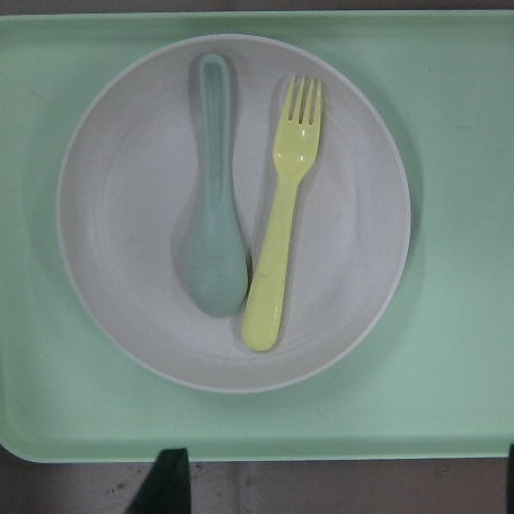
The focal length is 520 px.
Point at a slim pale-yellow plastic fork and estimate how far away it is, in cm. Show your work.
Pixel: (283, 215)
Endpoints: (255, 351), (309, 78)
Span in pixels = sqrt((309 - 255)^2 + (351 - 78)^2) = 278 px
Physical span ≈ 16.2 cm
Distance from the camera = focal length * physical span / span in pixels = 520 * 16.2 / 278 = 30.3 cm
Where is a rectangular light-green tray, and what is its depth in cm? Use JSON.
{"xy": [496, 247], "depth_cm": 31.8}
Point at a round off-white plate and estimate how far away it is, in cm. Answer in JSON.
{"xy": [361, 226], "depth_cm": 31.2}
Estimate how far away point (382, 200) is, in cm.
30.4
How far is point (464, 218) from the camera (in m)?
0.316
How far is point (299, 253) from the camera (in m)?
0.314
